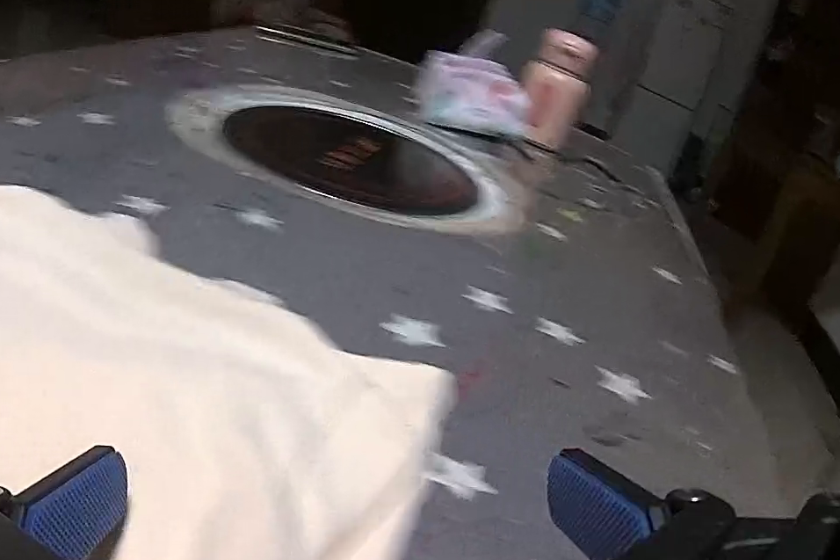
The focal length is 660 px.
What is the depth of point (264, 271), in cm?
32.9
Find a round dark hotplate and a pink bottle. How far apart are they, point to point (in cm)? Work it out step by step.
Round dark hotplate: at (338, 156), depth ≈ 53.9 cm
Pink bottle: at (553, 81), depth ≈ 74.4 cm
Gap across the image ≈ 30.4 cm
Depth gap = 74.4 - 53.9 = 20.5 cm
Distance = sqrt(gap across the image^2 + depth gap^2) = sqrt(30.4^2 + 20.5^2) = 36.7 cm
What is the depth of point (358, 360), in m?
0.245
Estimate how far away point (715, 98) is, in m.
4.010
